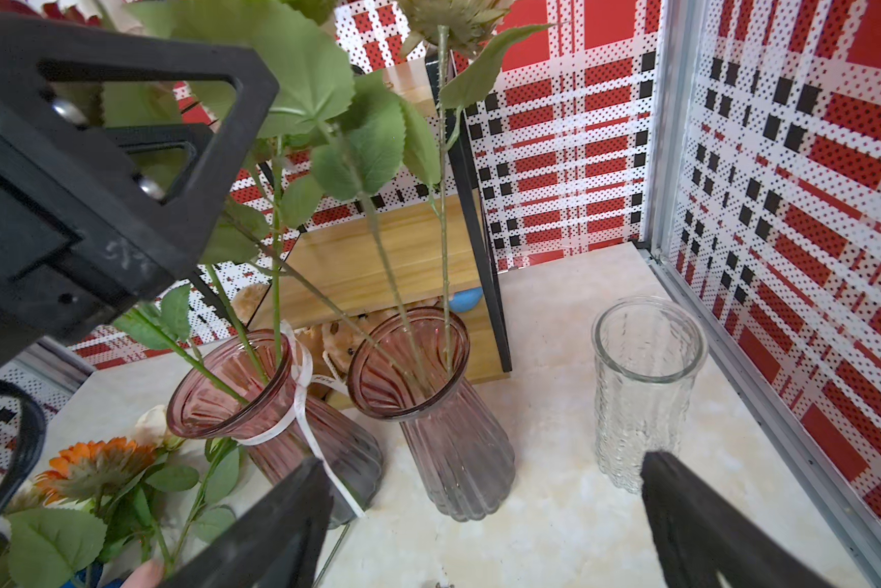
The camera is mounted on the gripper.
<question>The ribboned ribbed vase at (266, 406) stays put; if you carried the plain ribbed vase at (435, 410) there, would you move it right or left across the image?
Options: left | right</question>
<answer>left</answer>
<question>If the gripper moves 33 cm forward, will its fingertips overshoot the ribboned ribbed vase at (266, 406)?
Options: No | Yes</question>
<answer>Yes</answer>
